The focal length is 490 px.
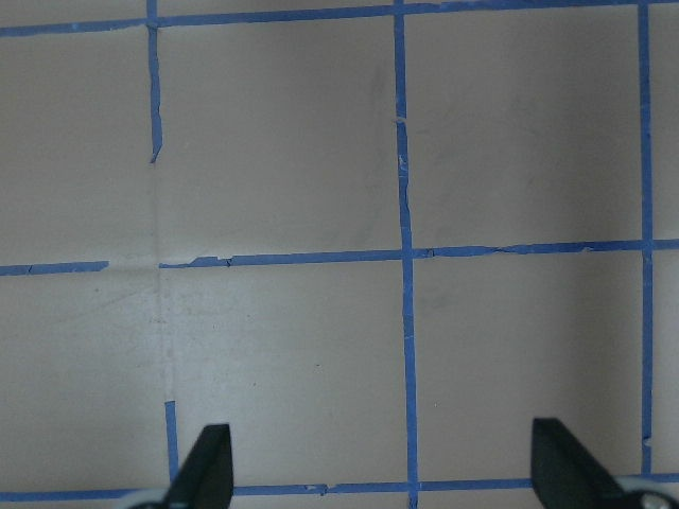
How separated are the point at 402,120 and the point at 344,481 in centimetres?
37.2

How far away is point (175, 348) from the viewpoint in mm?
504

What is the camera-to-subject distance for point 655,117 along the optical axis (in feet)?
1.574

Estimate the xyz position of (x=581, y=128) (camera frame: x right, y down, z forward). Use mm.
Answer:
(235, -123, 482)

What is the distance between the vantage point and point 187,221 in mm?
496

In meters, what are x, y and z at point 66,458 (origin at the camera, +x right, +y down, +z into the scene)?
(-0.288, 0.214, 0.513)

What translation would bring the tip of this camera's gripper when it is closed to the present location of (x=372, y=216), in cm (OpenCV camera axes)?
(1.9, -9.5, 33.2)

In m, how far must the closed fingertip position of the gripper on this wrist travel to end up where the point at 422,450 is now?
0.379

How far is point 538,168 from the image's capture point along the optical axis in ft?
1.594

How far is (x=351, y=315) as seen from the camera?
49.8 centimetres

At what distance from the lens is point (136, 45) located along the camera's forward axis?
1.598 feet

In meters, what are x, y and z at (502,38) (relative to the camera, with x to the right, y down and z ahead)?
(0.156, -0.210, 0.479)

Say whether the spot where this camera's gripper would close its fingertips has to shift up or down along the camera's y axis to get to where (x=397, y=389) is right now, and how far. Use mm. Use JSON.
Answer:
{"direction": "down", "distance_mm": 80}

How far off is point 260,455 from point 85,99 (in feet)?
1.317

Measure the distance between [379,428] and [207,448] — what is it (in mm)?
403

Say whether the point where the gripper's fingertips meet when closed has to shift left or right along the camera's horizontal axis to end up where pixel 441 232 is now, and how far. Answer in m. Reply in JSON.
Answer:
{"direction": "right", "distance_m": 0.088}

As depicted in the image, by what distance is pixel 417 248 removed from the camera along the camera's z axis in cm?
49.3

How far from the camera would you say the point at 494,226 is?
0.490 metres

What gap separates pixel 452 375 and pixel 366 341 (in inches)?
3.68

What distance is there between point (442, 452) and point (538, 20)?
1.439ft

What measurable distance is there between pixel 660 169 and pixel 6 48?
0.660 m

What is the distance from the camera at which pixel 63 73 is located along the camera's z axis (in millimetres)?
490
